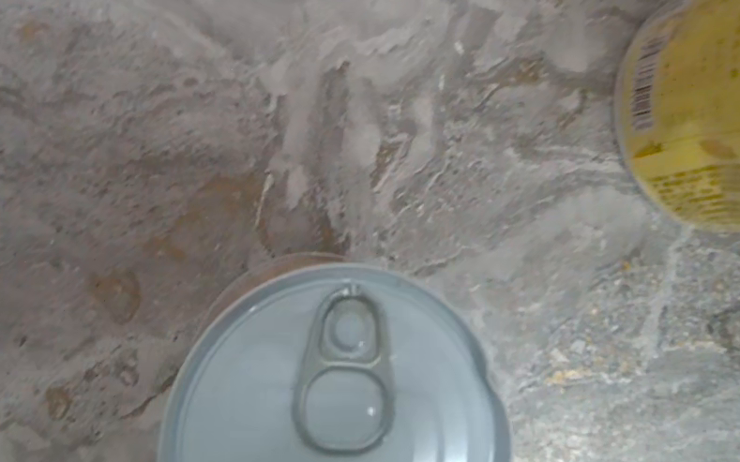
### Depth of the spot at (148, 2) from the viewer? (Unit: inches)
Somewhere near 7.1 in.

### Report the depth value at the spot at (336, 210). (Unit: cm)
Estimated at 19.3 cm.

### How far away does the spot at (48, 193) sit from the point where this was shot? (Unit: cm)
I'd say 17.7 cm.

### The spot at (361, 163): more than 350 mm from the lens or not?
No

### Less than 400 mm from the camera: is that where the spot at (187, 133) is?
Yes

